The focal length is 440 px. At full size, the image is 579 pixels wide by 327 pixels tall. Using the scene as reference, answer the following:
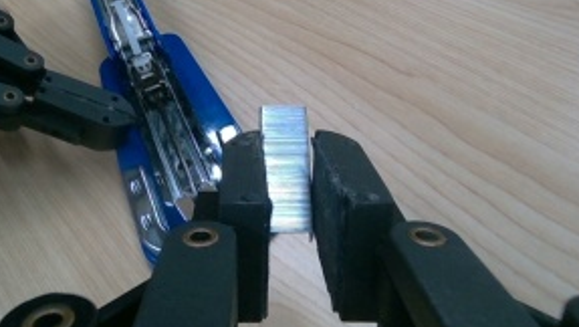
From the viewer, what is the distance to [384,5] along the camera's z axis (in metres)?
0.252

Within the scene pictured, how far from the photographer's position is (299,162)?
0.097 meters

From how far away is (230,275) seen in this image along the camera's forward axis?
6.1cm

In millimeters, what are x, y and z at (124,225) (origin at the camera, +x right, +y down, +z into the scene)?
(-72, 27, 186)

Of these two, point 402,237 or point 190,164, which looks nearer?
point 402,237

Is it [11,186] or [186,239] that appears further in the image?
[11,186]

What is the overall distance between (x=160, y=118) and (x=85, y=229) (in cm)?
5.9

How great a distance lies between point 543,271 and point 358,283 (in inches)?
4.61

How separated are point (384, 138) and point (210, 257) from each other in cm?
14.9

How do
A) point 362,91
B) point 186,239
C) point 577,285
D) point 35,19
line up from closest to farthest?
point 186,239
point 577,285
point 362,91
point 35,19

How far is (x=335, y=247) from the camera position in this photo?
3.11 inches

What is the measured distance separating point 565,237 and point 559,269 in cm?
1.4

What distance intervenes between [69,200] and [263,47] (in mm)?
128

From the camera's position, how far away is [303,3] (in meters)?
0.260

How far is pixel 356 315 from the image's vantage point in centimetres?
8.0

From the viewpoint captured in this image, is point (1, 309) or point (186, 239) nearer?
point (186, 239)

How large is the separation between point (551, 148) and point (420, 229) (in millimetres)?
148

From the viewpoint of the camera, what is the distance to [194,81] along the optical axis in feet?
0.694

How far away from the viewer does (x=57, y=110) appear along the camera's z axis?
168mm

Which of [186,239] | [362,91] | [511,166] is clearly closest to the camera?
[186,239]

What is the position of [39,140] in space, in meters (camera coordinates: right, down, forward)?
(-0.130, -0.012, 0.216)

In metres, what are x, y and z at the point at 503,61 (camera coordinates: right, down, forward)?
(0.104, -0.050, 0.221)

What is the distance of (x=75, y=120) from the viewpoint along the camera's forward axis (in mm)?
173
